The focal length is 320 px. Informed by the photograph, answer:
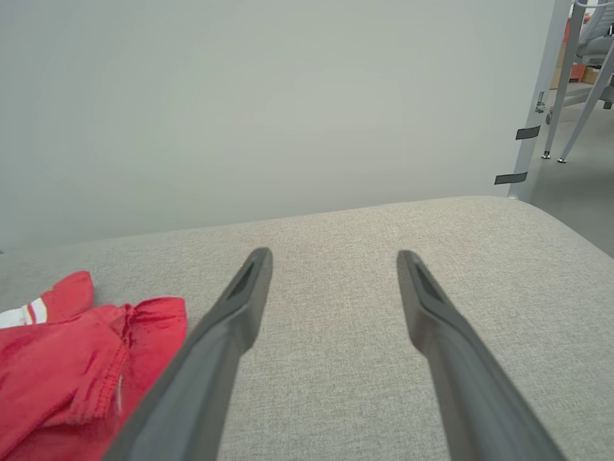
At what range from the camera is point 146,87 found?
20.94 inches

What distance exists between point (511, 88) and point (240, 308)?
0.649 m

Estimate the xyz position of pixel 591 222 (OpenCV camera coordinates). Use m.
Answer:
(1.057, -0.030, 1.087)

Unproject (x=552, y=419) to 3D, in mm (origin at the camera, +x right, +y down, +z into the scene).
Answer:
(152, 118, 181)

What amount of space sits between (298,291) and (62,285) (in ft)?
0.721

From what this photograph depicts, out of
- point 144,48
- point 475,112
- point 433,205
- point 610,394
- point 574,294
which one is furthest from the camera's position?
point 475,112

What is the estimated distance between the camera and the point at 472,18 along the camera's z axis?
47.4 centimetres

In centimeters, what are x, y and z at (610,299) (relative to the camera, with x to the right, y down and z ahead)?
(26.7, 6.1, 25.4)

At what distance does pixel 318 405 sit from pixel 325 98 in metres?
0.483

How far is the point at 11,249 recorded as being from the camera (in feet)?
2.377

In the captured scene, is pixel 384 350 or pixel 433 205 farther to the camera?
pixel 433 205

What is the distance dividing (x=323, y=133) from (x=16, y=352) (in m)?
0.505

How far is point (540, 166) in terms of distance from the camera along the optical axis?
148.0 centimetres

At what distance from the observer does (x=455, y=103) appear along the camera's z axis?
54.6cm

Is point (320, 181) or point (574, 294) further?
point (320, 181)

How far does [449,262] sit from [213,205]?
0.488 m

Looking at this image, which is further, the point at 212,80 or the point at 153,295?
the point at 212,80

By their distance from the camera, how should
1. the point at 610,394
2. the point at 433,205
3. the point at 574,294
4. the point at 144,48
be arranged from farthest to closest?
the point at 144,48 → the point at 433,205 → the point at 574,294 → the point at 610,394

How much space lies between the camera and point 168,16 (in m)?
0.476

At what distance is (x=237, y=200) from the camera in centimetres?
64.7

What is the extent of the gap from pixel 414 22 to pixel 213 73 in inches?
13.11

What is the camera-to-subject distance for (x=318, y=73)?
1.707 feet

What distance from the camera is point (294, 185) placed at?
0.630 meters
